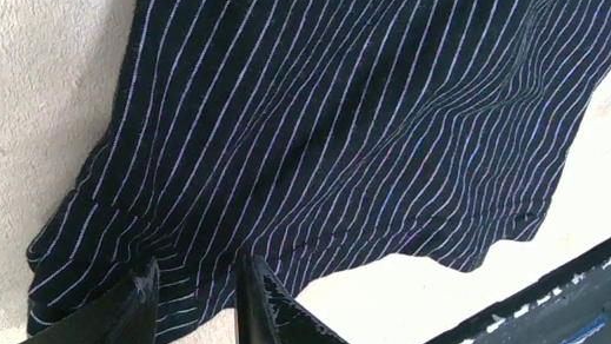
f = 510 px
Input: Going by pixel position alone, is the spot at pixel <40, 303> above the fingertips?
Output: No.
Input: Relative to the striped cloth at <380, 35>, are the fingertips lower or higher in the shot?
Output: Lower.
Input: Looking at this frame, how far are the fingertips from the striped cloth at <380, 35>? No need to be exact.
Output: Approximately 0.08 m.
